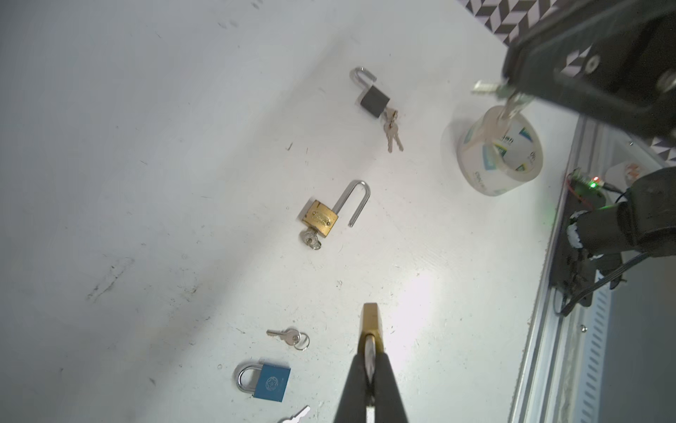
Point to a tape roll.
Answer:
[499,152]

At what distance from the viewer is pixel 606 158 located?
453mm

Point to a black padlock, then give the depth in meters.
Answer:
(373, 99), 0.308 meters

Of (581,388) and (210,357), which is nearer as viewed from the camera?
(210,357)

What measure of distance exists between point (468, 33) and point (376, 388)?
52.7cm

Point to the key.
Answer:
(484, 87)

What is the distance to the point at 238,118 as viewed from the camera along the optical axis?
25.6 centimetres

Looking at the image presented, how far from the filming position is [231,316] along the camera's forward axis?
21.3 cm

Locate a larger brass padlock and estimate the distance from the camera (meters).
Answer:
(319,218), 0.246 meters

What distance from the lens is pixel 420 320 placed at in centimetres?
26.7

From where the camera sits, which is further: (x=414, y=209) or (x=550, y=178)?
(x=550, y=178)

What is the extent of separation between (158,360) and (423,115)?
38.7 cm

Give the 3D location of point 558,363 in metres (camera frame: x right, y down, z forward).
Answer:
(0.254, 0.161, 0.310)

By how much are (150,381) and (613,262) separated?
1.813 ft

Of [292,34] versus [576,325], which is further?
[576,325]

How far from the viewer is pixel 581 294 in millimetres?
324

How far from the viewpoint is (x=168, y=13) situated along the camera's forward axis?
0.26 m

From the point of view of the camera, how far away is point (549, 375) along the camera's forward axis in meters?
0.30

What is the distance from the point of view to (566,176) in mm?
406

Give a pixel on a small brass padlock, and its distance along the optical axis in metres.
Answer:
[371, 320], 0.105 metres

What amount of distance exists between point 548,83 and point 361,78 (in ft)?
0.89

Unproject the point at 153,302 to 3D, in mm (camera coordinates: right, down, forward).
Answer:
(-179, 56, 199)
